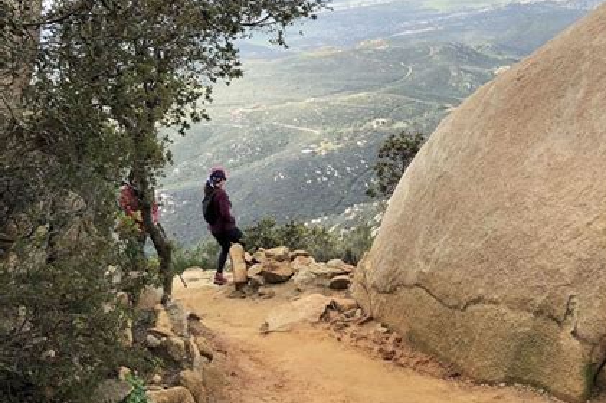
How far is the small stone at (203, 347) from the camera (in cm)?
847.7
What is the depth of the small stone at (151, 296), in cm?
782.0
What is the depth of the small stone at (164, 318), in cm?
765.8
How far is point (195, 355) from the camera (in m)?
7.21
